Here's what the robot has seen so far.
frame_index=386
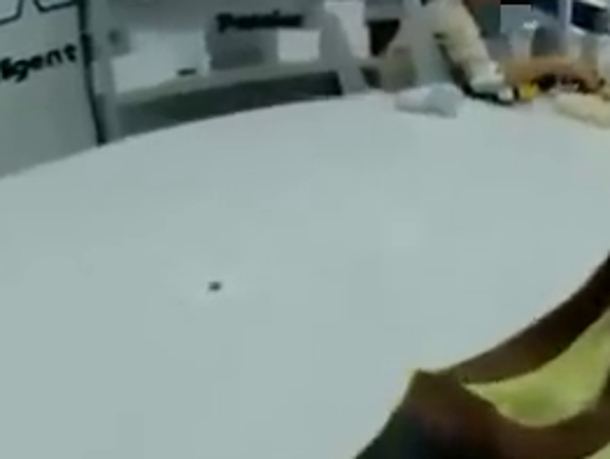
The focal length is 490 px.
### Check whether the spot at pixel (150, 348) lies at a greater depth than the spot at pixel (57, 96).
No

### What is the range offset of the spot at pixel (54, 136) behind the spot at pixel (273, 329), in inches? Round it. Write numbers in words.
Seventy-four inches

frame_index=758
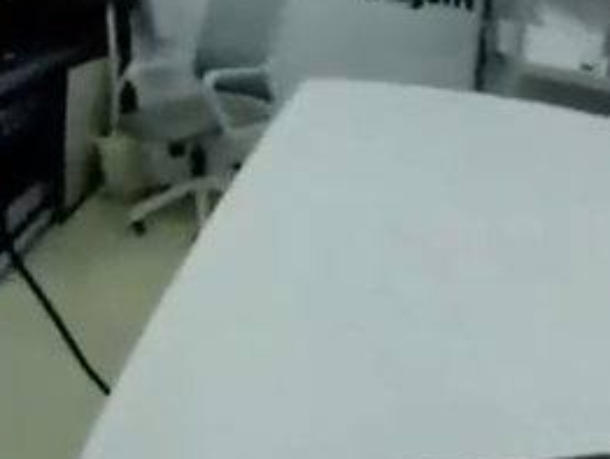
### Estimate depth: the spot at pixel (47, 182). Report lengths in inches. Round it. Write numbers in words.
Seventy-four inches

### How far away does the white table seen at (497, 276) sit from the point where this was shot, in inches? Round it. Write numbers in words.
Eleven inches

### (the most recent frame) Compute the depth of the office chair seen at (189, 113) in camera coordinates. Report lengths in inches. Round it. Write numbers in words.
Seventy inches

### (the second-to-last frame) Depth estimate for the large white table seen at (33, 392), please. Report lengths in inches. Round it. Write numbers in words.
Eleven inches

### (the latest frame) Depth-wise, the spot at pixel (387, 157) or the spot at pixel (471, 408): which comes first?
The spot at pixel (471, 408)

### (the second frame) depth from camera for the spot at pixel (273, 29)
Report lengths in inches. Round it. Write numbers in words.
Sixty-six inches

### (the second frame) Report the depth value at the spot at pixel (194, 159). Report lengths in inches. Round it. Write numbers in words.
Eighty inches

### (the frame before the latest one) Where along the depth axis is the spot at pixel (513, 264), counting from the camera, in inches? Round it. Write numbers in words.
Fifteen inches

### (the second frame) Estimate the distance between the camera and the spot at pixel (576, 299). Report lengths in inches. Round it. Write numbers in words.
Eleven inches

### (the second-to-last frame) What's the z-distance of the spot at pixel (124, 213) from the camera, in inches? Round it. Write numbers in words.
Twenty-one inches

